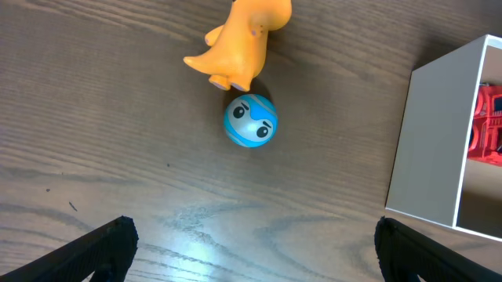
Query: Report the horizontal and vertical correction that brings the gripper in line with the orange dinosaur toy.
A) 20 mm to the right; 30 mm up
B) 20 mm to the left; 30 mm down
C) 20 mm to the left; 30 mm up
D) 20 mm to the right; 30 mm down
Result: C
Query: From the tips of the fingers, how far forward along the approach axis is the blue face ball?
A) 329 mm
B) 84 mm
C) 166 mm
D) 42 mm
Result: C
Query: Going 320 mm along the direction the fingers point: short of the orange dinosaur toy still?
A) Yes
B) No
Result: B
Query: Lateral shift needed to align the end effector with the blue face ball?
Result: 3 mm to the left
